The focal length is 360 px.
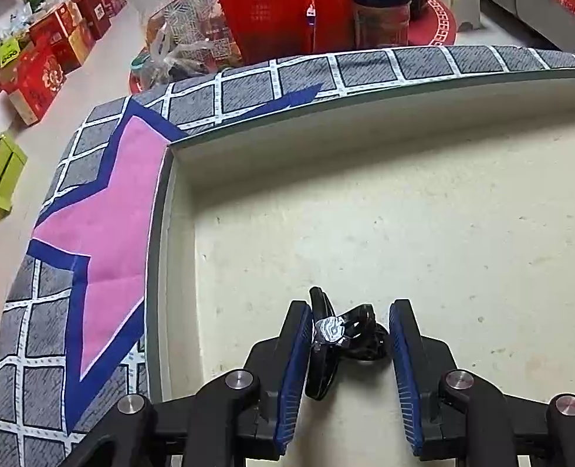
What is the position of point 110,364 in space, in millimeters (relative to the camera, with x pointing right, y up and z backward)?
(-86, -61, -150)

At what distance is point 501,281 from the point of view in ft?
0.430

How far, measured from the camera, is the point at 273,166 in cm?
18.0

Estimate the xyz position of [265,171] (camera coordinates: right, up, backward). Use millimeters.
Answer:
(-11, 31, -180)

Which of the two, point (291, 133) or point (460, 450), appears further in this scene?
point (291, 133)

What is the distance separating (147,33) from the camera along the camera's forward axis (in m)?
0.609

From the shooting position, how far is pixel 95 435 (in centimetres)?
6.1

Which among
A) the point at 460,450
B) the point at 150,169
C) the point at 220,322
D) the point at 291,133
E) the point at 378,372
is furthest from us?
the point at 150,169

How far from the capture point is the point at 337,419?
0.389ft

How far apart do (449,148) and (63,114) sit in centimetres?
190.3

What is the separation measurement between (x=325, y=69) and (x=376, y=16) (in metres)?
0.334

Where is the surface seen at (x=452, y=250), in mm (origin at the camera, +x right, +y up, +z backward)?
(71, -8, -145)

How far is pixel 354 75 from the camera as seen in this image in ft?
0.758

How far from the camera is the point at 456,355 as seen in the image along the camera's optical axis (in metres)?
0.120

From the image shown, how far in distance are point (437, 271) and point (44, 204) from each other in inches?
10.27

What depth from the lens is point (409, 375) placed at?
0.268 ft

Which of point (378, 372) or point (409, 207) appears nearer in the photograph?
point (378, 372)

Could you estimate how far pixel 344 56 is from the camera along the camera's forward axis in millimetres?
240

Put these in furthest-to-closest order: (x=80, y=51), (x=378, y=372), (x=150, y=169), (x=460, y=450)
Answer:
(x=80, y=51) → (x=150, y=169) → (x=378, y=372) → (x=460, y=450)

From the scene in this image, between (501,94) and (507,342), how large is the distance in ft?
0.437

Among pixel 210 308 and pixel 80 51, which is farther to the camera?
pixel 80 51

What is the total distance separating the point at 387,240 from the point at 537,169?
96 mm

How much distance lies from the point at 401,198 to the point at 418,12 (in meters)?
0.708
